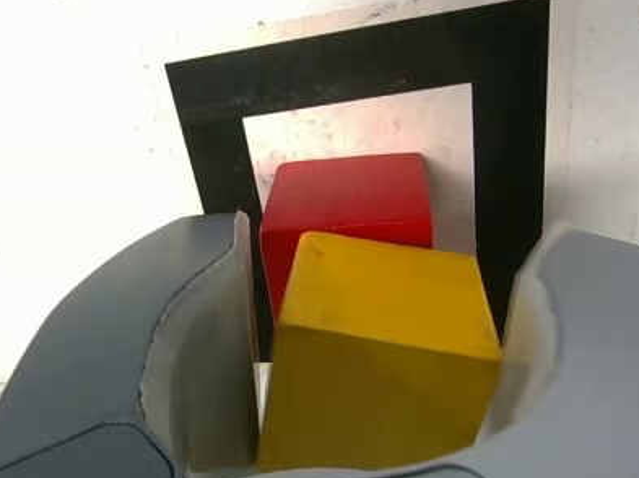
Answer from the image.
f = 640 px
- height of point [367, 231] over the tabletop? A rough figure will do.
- Approx. 39 millimetres.
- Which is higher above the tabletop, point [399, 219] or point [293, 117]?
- Point [399, 219].
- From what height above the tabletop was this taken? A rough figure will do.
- Approx. 170 millimetres.
